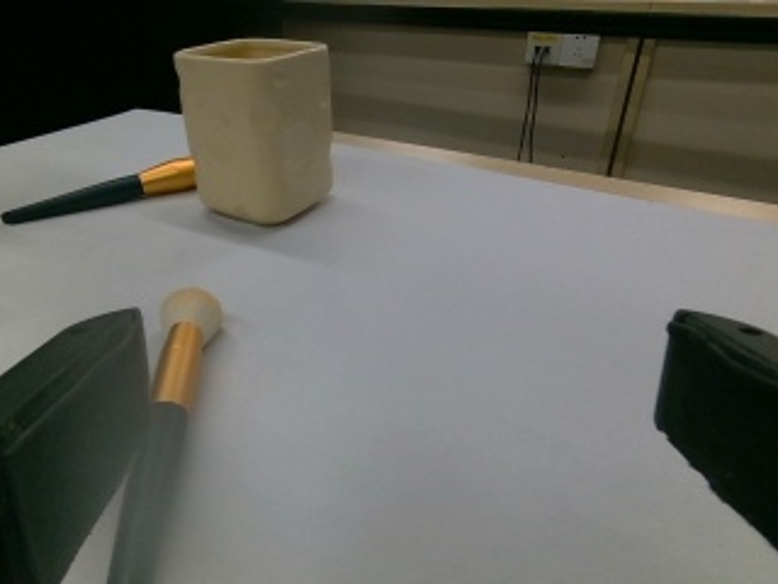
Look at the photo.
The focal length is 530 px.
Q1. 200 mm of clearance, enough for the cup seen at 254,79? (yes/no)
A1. Yes.

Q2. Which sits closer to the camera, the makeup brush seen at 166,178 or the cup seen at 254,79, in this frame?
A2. The cup.

